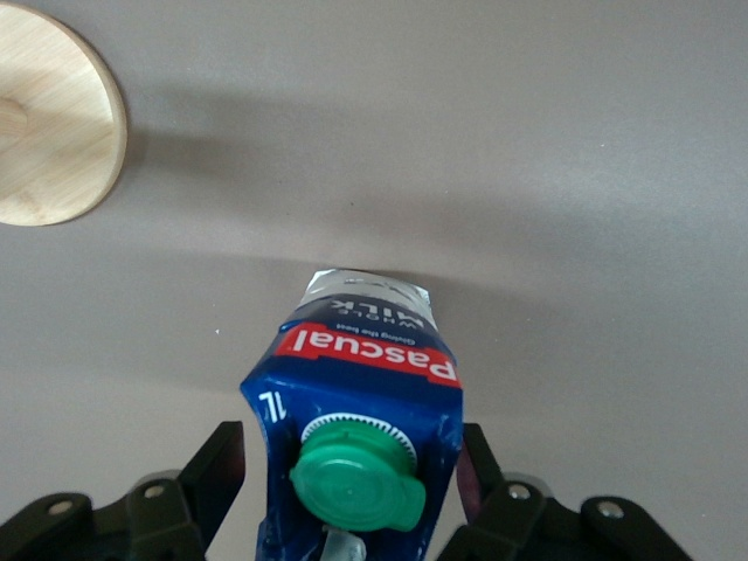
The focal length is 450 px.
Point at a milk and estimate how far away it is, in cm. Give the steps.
Pixel: (361, 364)
Endpoints: (255, 414), (462, 414)
Size in the image = 462 - 255 = 207 px
Real size: about 5.6 cm
Depth = focal length * real size / size in the image = 450 * 5.6 / 207 = 12.2 cm
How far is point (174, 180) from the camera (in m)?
0.28
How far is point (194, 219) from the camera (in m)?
0.29
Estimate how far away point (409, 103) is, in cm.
27.6
